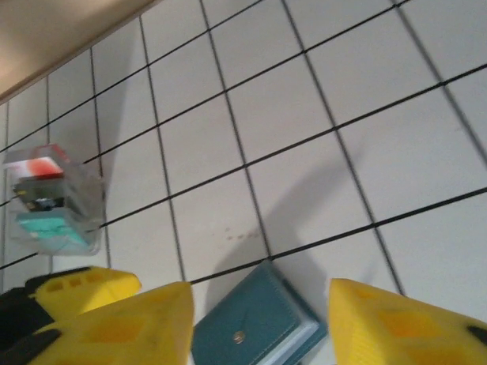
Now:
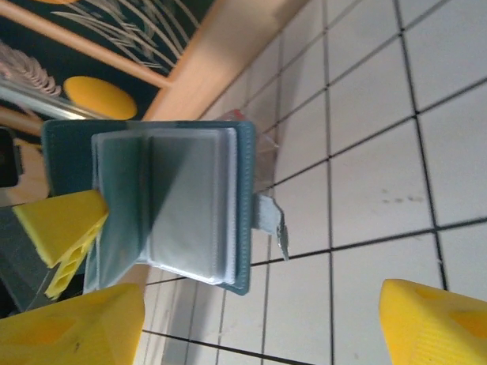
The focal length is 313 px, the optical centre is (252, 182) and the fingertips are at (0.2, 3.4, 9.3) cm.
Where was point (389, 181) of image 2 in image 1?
[230, 221]
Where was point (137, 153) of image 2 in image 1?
out of view
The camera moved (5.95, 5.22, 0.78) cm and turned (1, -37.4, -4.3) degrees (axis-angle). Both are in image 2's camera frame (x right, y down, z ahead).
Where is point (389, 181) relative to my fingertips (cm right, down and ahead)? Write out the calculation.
In image 1: (230, 221)
Lens distortion: small
Corrected for the turn = (230, 221) rotated by (-1, 37.4, 4.3) degrees = (454, 242)
Disparity in x = 454 - 389 = 65 px
Pixels from centre = 454 - 252 = 202 px
Depth = (focal length * move right - pixels from centre * move ahead) / disparity = (313 * 5.95 - 202 * 0.78) / 65 = (1862.35 - 157.56) / 65 = 1704.79 / 65 = 26.2 cm
Right of the camera = (x - centre x) * depth / focal length = (389 - 252) * 26.2 / 313 = 11.5 cm
Down from the camera = (y - centre y) * depth / focal length = (181 - 182) * 26.2 / 313 = -0.1 cm
From the fingertips = (right, down, depth) - fingertips = (11.5, -0.1, 26.2) - (0.2, 3.4, 9.3) = (11.3, -3.5, 16.9) cm
Is that point where the fingertips would close? no
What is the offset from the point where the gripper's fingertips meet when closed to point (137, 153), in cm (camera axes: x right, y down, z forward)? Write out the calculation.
In image 1: out of view, so can't triangulate
Depth by eye ≈ 19.6 cm
Right of the camera = (x - centre x) * depth / focal length = (137 - 252) * 19.6 / 313 = -7.2 cm
Down from the camera = (y - centre y) * depth / focal length = (153 - 182) * 19.6 / 313 = -1.8 cm
From the fingertips = (right, down, depth) - fingertips = (-7.2, -1.8, 19.6) - (0.2, 3.4, 9.3) = (-7.4, -5.2, 10.3) cm
Is that point where the fingertips would close? no
